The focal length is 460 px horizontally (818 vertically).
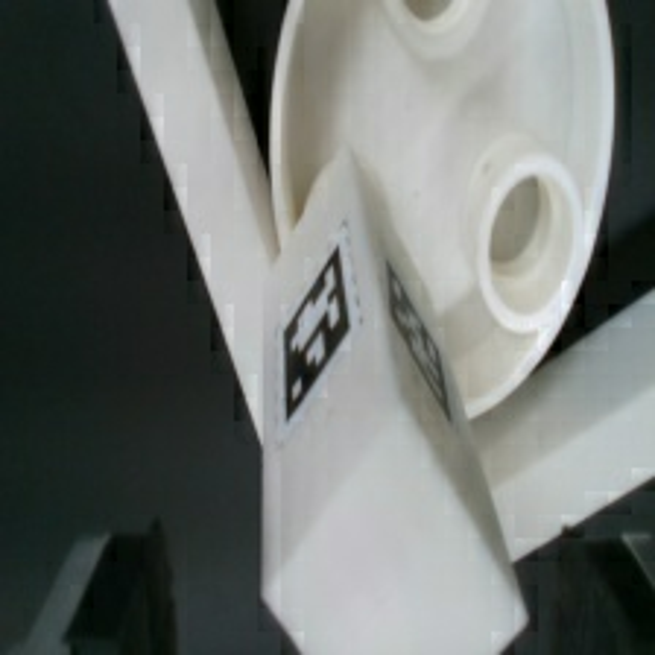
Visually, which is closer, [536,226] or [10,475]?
[536,226]

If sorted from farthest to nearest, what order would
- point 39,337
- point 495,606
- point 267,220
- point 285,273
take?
point 39,337, point 267,220, point 285,273, point 495,606

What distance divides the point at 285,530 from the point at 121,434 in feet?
0.44

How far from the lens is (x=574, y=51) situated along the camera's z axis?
0.476 feet

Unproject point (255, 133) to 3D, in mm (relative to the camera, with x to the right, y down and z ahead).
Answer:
(-28, -39, 167)

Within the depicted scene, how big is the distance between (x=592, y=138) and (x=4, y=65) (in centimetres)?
19.8

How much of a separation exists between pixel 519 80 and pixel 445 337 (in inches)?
2.15

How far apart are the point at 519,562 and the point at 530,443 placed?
5.9 centimetres

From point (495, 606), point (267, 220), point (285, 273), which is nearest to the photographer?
point (495, 606)

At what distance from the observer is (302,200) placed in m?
0.15

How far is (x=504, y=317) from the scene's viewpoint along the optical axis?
5.87 inches

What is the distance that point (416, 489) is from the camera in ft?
0.26

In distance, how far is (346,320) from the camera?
9.7 centimetres

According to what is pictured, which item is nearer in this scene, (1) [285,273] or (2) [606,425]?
(1) [285,273]

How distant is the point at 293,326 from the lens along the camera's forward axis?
11.5cm

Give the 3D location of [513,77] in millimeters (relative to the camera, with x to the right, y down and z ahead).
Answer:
(59, -45, 151)

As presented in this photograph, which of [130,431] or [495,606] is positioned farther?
[130,431]

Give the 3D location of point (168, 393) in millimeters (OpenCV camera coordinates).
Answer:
(-68, 17, 191)

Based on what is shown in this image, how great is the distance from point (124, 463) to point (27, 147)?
0.260 feet

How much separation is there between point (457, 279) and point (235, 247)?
78mm

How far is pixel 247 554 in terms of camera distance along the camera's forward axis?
209 millimetres

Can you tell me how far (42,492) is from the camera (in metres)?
0.20

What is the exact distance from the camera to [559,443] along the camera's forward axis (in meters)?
0.16
